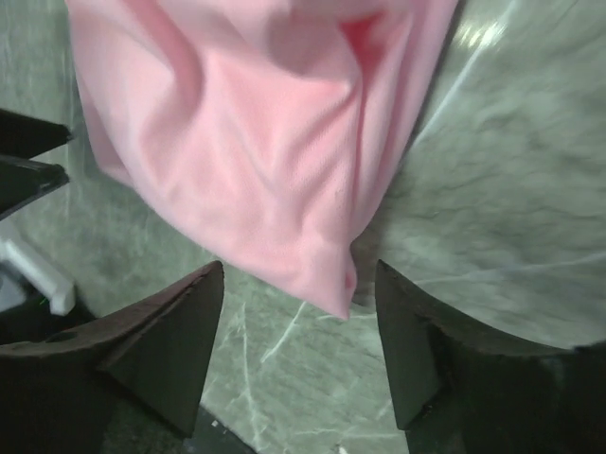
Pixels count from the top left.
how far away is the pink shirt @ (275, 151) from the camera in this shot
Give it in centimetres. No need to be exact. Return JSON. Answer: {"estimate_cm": 17}
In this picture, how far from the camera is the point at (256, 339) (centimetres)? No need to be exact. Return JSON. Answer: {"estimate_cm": 27}
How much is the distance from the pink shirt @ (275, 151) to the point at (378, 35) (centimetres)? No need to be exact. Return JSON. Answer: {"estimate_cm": 6}
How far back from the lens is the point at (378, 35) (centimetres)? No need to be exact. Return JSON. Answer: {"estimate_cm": 14}
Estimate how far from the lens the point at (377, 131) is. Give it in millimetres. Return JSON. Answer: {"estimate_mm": 153}
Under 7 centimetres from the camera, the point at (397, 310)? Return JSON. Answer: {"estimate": false}
